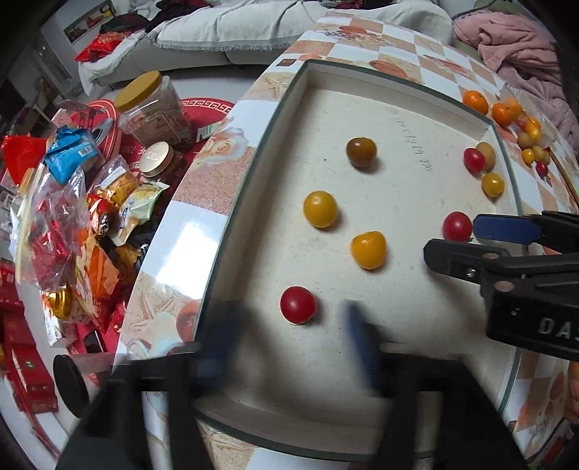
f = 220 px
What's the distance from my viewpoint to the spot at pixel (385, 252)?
The depth of the spot at pixel (385, 252) is 12.4 cm.
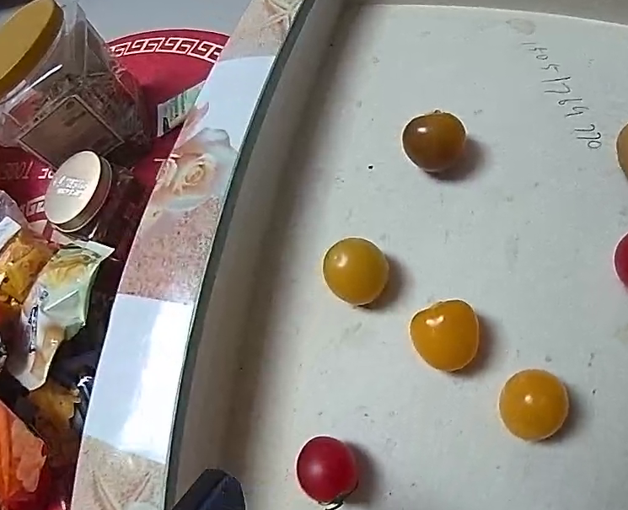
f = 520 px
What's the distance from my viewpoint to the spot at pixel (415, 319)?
The depth of the spot at pixel (415, 319) is 15.7 cm.
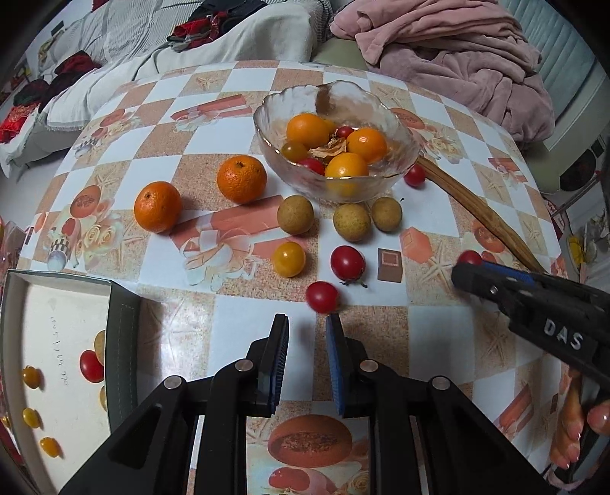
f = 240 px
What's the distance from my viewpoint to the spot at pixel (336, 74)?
The depth of the spot at pixel (336, 74) is 25.8 cm.
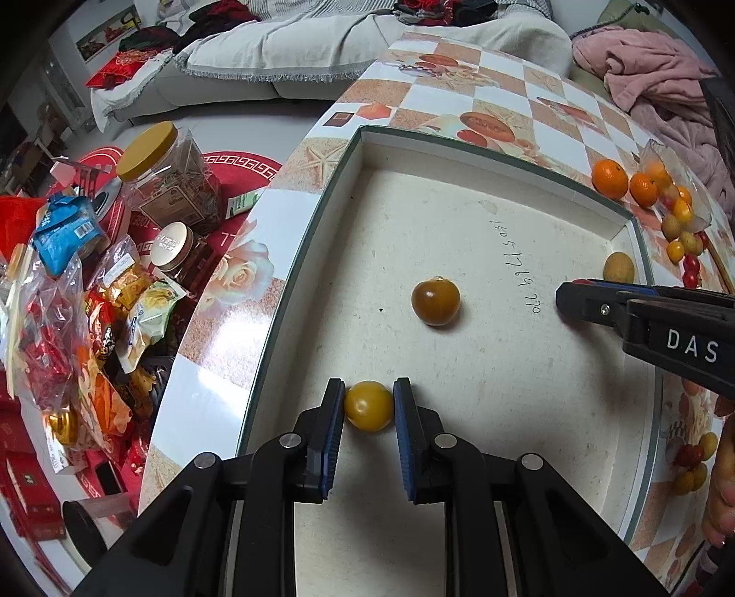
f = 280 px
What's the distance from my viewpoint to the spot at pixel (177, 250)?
The depth of the spot at pixel (177, 250) is 30.9 cm.
